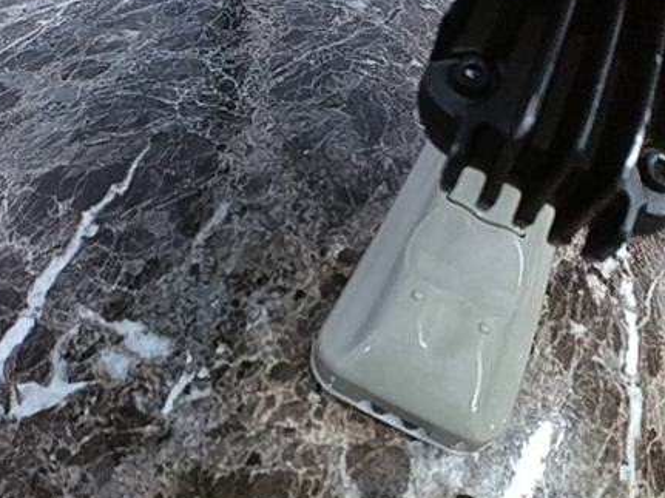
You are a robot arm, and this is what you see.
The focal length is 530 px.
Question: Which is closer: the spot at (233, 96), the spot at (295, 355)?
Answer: The spot at (295, 355)

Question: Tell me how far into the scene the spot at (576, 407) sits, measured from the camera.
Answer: ~13 centimeters

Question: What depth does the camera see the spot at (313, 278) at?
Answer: ~14 centimeters

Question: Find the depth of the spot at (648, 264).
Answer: ~17 centimeters

